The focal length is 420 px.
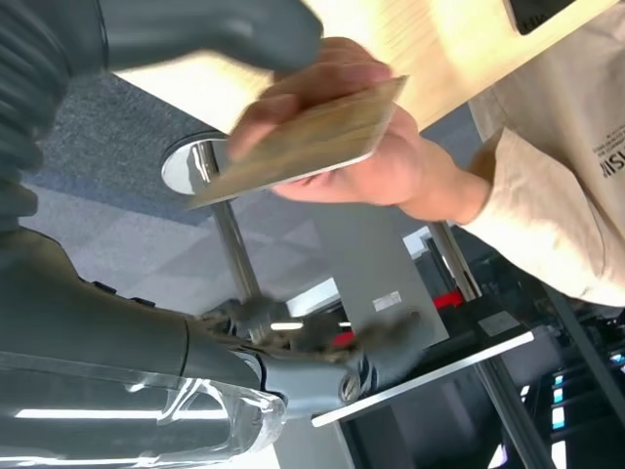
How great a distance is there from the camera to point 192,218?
1.944m

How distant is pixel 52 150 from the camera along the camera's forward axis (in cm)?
131.0

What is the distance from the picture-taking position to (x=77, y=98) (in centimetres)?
116.8

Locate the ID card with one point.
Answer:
(301,142)

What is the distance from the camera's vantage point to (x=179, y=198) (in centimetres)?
177.5

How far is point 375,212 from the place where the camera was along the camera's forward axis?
1.031 m
